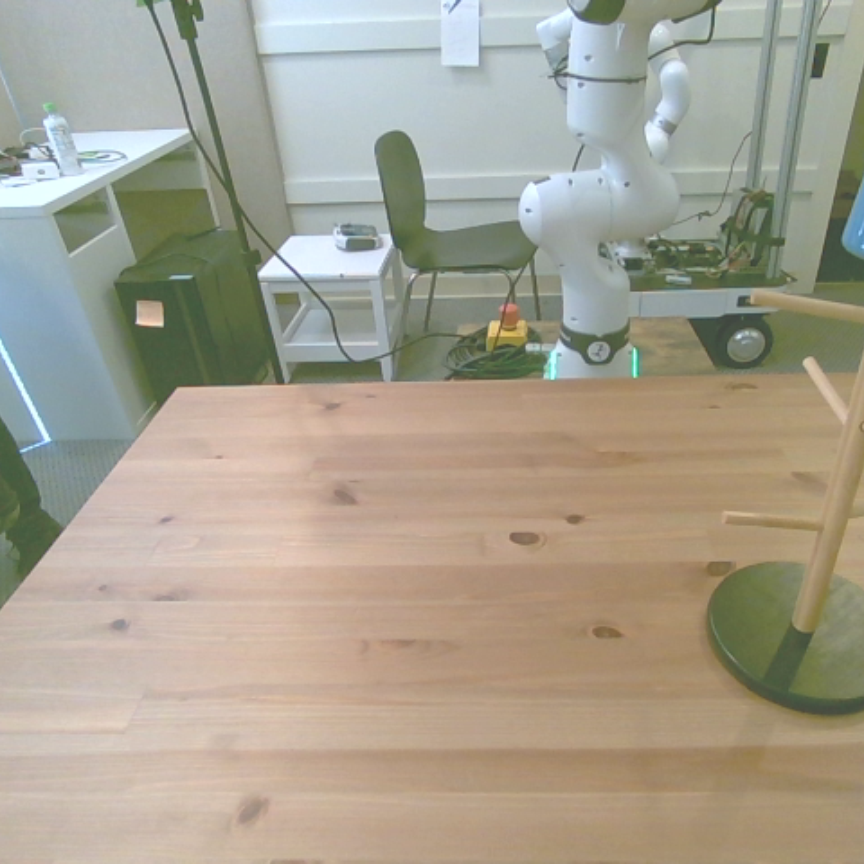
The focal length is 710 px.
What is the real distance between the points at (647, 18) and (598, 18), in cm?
6.8
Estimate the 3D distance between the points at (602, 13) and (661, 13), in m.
0.083
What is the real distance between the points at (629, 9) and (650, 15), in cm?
3.7
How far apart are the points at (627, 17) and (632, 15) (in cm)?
0.6
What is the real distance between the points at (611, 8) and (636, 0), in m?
0.031
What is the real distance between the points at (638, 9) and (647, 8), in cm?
1.1
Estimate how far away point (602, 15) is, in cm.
82.8
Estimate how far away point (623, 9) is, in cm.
82.7
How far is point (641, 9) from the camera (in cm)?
83.5
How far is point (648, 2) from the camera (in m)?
0.827
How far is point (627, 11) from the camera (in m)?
0.832
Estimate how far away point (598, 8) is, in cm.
81.6
